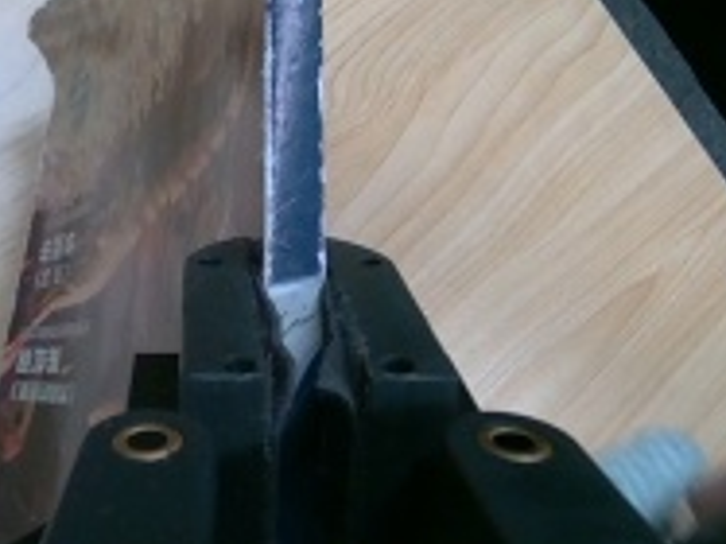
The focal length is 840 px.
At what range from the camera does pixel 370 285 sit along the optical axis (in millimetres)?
94

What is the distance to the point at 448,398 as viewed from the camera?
7.9cm

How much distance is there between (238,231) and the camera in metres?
0.102

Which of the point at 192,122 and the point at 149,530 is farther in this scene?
the point at 192,122

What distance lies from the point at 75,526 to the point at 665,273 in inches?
16.29

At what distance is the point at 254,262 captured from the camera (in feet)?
0.313

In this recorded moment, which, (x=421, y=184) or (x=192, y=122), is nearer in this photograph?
(x=192, y=122)

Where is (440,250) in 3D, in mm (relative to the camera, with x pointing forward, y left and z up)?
(372, -31, 9)

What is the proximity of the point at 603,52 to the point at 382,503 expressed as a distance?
417 mm

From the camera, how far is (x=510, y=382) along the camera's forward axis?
37.5cm

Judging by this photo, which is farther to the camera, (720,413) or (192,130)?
(720,413)

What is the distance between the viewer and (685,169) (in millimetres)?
465

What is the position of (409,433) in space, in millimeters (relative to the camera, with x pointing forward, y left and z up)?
(78, -4, -15)

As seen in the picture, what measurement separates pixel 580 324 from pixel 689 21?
99.5 cm

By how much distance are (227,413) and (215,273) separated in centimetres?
2.2

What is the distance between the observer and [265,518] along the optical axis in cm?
7.9

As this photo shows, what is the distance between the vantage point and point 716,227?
466mm
